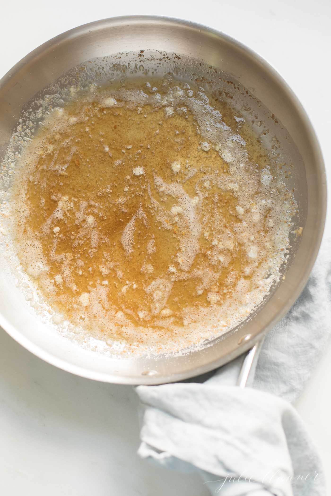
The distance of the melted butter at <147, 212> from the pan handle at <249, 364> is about 148 mm.
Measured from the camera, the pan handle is 313 mm away.
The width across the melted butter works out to 221 mm.
